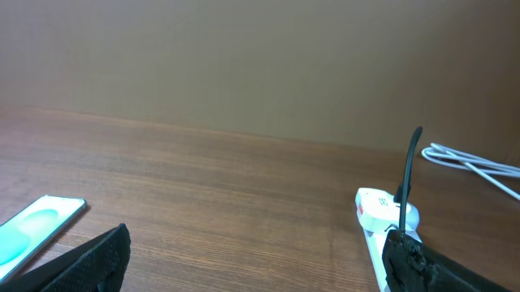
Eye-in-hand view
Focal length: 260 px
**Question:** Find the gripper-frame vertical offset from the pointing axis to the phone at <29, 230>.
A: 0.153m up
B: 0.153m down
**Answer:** B

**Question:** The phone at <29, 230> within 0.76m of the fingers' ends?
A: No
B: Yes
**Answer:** B

